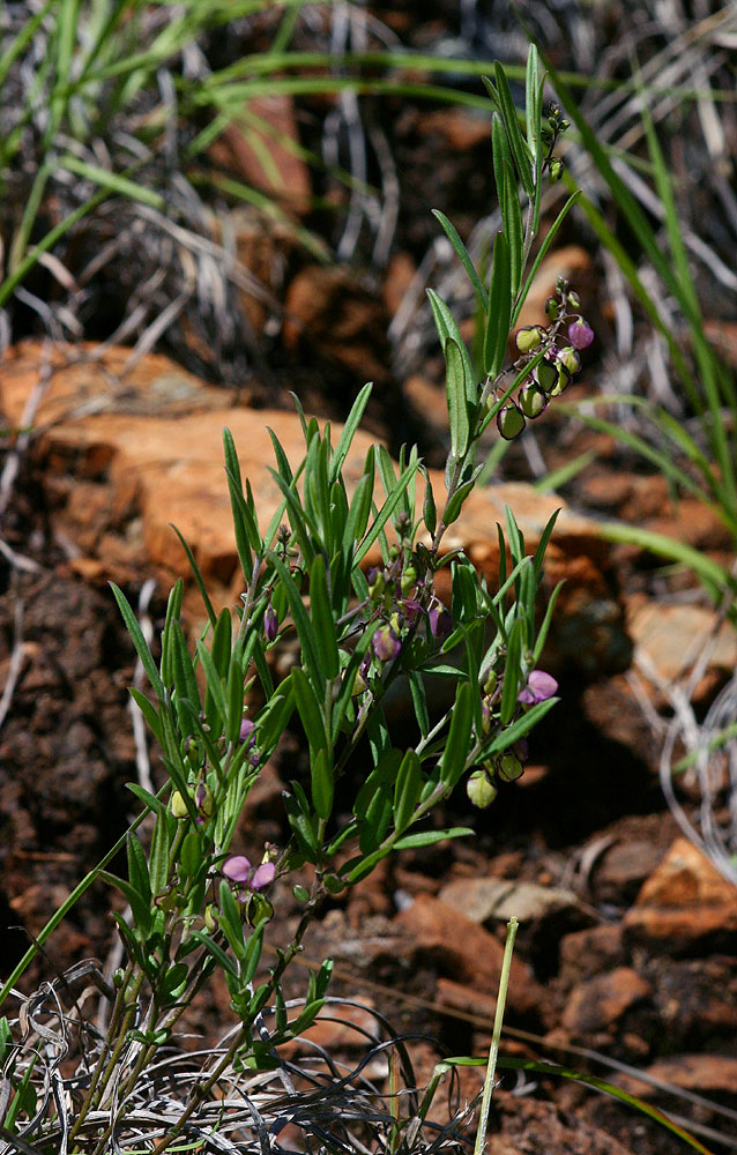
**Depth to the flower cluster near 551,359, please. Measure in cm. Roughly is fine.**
It's about 28 centimeters away.

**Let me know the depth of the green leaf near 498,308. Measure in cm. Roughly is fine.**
Depth: 28 centimeters.

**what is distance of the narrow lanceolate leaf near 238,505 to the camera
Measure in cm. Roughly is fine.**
The depth is 27 centimeters.

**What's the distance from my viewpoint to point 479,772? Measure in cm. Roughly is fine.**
Around 28 centimeters.

